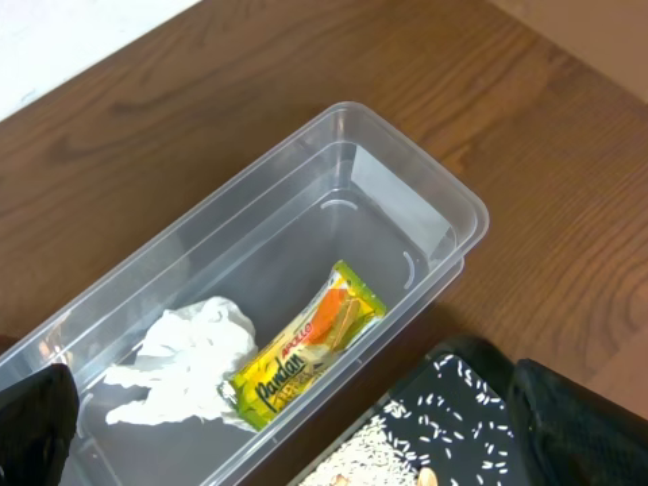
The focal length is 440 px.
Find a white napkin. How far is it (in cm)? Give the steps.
Pixel: (186, 357)
Edge pixels: (175, 423), (180, 309)
Size in the image = sqrt((180 - 175)**2 + (423 - 309)**2) = 114 px
Physical size ~ 8.2 cm
Distance from the camera = focal length * physical size / size in the image = 440 * 8.2 / 114 = 31.6 cm
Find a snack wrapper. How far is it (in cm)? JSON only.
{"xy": [301, 350], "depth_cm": 32.1}
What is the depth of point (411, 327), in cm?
34.5
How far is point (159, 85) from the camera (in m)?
0.46
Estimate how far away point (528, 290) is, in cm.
34.9
